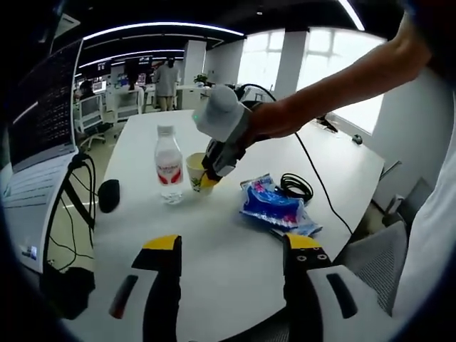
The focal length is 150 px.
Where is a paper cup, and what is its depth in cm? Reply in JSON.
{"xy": [195, 169], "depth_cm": 28.8}
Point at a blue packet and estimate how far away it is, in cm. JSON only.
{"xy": [266, 203], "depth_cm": 31.3}
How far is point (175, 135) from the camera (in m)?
0.617
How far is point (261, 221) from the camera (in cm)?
29.3
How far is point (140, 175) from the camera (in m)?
0.373
